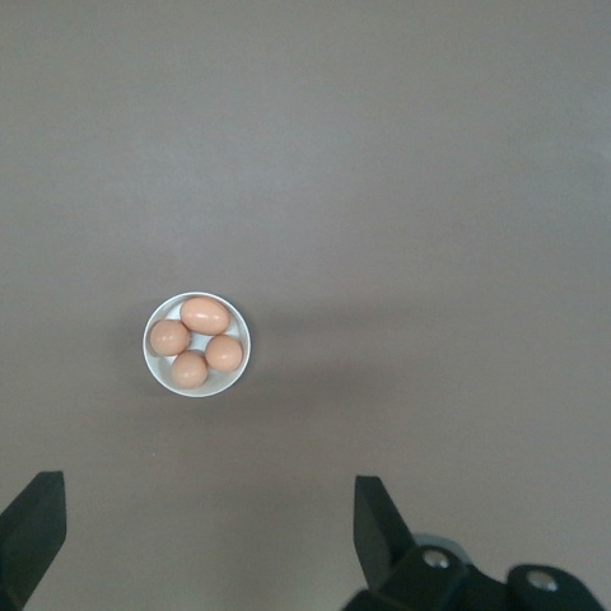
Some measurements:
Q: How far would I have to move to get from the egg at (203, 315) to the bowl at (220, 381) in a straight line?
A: 79 millimetres.
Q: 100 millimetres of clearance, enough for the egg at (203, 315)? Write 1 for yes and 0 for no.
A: 1
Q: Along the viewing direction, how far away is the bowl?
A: 562 millimetres.
